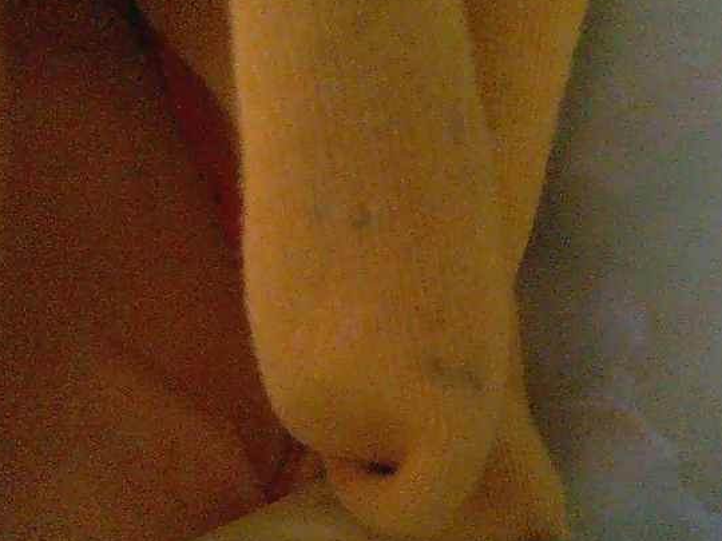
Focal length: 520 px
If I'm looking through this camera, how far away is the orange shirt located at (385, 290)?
4.8 cm
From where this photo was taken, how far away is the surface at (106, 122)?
7.2 cm
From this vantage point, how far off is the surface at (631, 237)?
4.9 cm
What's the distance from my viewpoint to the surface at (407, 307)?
4.8 cm
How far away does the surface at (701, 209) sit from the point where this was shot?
4.3 cm
